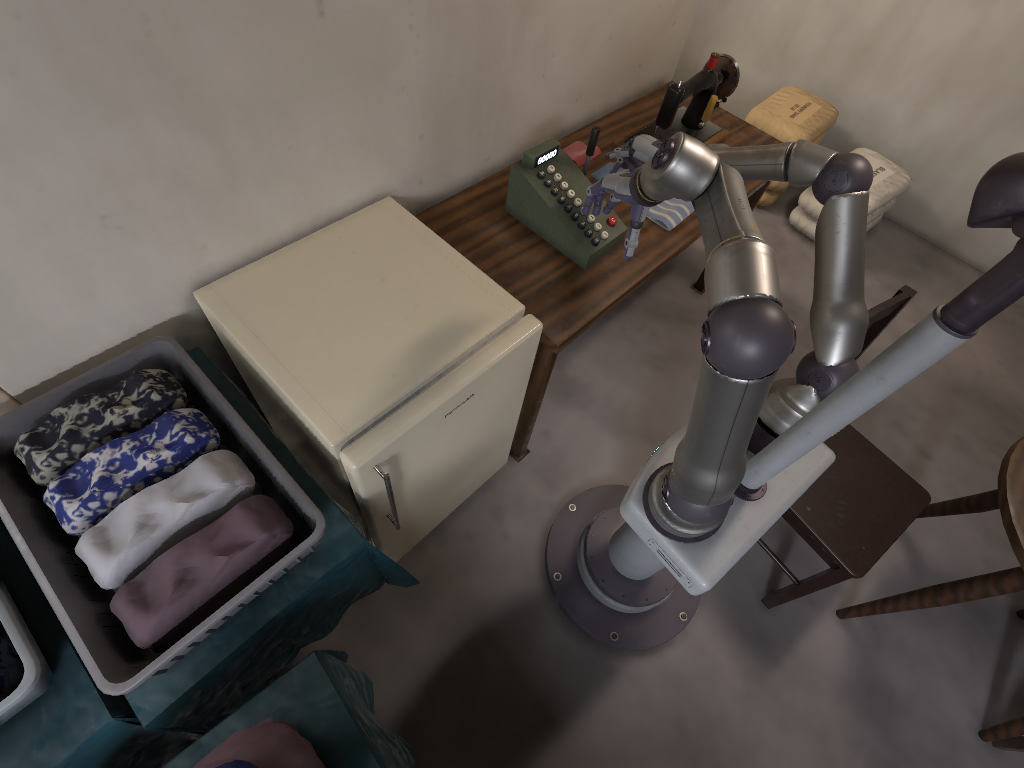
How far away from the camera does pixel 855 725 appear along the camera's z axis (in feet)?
5.214

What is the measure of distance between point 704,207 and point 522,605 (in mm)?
1376

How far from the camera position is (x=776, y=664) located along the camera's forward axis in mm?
1657

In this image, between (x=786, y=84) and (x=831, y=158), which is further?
(x=786, y=84)

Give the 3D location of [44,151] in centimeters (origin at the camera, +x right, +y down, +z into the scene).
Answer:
(-72.7, -36.2, 79.5)

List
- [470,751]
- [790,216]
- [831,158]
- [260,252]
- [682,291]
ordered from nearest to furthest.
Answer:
[831,158]
[260,252]
[470,751]
[682,291]
[790,216]

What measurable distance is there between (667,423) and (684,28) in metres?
1.534

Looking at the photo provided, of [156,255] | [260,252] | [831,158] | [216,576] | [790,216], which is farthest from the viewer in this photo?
[790,216]

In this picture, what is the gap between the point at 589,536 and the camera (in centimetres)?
166.9

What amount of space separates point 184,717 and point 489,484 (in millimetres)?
1117

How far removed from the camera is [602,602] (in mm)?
1648

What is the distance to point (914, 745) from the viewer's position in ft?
5.179

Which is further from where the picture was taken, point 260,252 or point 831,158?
point 260,252

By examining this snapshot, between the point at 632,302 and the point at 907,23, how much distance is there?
77.78 inches

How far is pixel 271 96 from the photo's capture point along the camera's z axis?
3.258 feet

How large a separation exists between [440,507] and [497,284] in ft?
2.437

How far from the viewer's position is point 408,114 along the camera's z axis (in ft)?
4.146

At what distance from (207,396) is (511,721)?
1224mm

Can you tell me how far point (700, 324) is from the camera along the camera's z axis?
2.429m

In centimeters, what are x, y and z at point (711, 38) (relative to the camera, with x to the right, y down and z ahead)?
(124.5, -215.7, 319.1)

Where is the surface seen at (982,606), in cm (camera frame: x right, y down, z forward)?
(169.8, 80.3, 184.4)

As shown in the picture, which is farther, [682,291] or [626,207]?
[682,291]

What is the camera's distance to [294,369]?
1.060m
